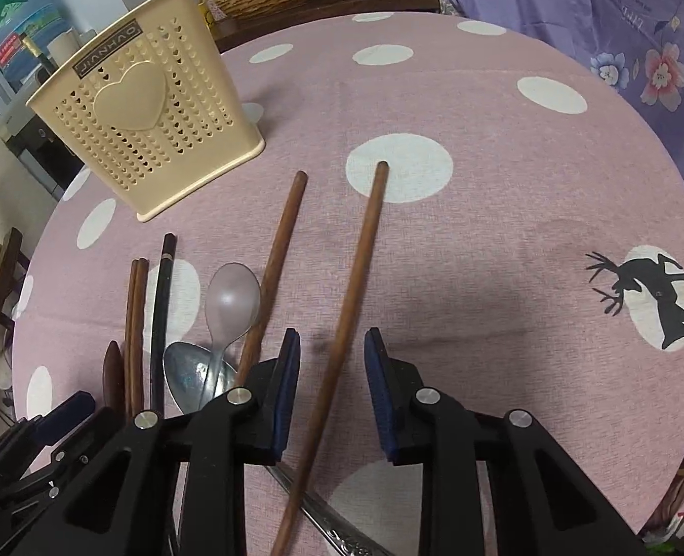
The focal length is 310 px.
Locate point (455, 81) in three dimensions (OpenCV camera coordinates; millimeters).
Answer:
(107, -179, 231)

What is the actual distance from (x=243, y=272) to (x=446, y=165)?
141mm

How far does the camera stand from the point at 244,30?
54.4cm

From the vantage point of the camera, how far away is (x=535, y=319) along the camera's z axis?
0.128 metres

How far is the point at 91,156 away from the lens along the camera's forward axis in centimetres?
16.3

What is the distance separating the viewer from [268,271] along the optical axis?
6.71 inches

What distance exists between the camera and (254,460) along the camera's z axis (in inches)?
2.50

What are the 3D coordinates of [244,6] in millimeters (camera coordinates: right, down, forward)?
(-237, -667, 521)

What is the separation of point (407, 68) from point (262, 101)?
15.7 centimetres

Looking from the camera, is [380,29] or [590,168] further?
[380,29]

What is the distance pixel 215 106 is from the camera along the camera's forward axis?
0.186 metres

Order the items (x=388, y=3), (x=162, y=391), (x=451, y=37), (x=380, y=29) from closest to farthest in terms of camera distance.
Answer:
1. (x=162, y=391)
2. (x=451, y=37)
3. (x=380, y=29)
4. (x=388, y=3)

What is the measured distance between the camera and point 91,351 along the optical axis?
0.587 ft

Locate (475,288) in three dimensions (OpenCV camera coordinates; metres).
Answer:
(0.066, 0.006, 0.143)

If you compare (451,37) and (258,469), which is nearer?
(258,469)

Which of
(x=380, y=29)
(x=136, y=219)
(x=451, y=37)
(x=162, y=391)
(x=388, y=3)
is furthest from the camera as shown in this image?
(x=388, y=3)

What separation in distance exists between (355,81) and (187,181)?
18.7cm

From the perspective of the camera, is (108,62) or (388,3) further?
(388,3)

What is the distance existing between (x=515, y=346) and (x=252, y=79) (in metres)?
0.401

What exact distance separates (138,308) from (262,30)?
705 millimetres

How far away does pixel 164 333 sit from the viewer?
0.558 feet

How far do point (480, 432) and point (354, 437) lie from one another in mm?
73

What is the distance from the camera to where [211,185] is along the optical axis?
0.230 meters
